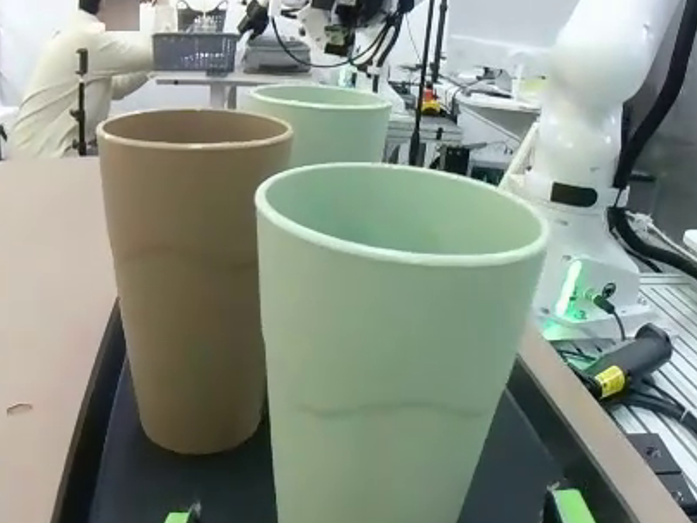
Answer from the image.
Relative to the camera, pixel [301, 439] sits at a depth of 18.1 centimeters.
The z-distance from the camera to pixel [266, 52] is 206.3 centimeters.
Seen from the camera, pixel [290, 261] lies at a depth of 15.7 centimeters.
